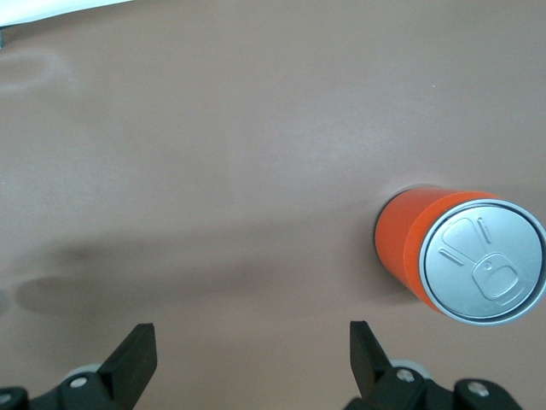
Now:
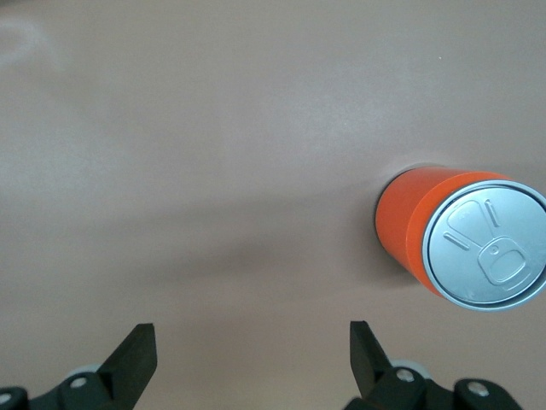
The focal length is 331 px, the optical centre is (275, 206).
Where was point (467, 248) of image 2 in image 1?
[461, 264]
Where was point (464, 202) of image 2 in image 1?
[457, 219]
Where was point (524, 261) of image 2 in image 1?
[516, 277]
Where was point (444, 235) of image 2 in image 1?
[440, 251]
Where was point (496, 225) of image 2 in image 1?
[488, 242]
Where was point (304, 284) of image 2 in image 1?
[306, 301]
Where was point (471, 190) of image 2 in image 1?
[464, 209]
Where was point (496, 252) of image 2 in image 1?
[489, 267]
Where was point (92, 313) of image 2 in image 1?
[97, 328]
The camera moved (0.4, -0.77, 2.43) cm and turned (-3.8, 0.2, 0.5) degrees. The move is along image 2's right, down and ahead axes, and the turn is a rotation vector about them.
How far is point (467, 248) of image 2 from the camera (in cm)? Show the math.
Match in image 1: (461, 264)
Lens distortion: small
With the camera's turn undone = (461, 264) rotated by (3.8, -0.2, -0.5) degrees = (458, 240)
Shift in x = 458 − 467 = -9 px, too small to triangulate
Depth ≈ 40.3 cm
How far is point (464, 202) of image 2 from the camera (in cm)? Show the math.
Match in image 1: (457, 219)
Lens distortion: small
With the camera's turn undone = (457, 219) rotated by (3.8, -0.2, -0.5) degrees = (455, 195)
Shift in x = 455 − 464 = -9 px, too small to triangulate
Depth ≈ 39.5 cm
